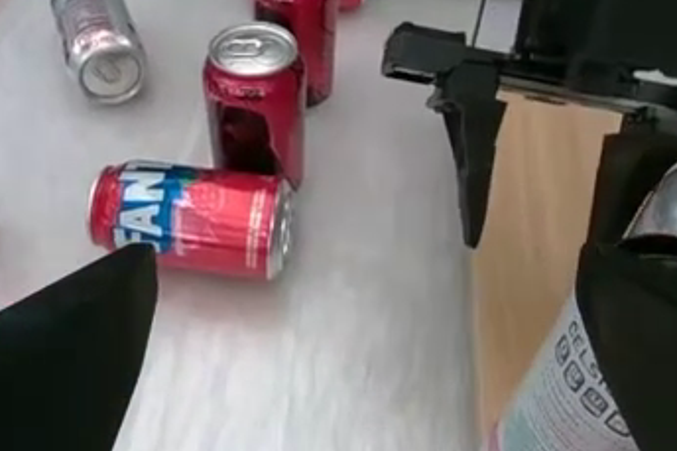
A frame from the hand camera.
In this picture, the silver can located at 103,46 is positioned, with respect to the red can located at 211,217, to the left.
The way the silver can located at 103,46 must go, vertically in the frame, to land at the red can located at 211,217 is down.
